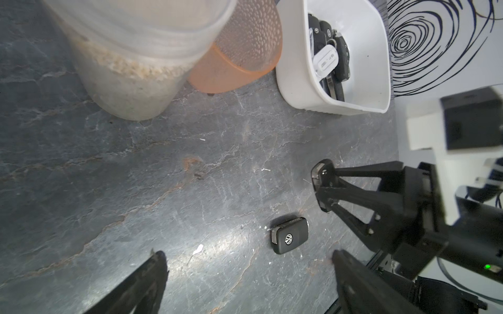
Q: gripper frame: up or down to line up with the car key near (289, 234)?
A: down
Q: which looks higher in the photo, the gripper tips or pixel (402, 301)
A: the gripper tips
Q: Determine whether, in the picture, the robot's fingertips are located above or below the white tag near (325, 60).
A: below
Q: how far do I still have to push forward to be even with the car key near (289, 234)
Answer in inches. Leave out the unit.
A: 4.0
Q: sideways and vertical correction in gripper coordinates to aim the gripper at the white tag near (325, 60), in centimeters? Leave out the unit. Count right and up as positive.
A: [10.4, 9.2]
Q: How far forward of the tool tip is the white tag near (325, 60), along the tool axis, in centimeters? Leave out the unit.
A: 20.6
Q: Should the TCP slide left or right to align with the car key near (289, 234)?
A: right
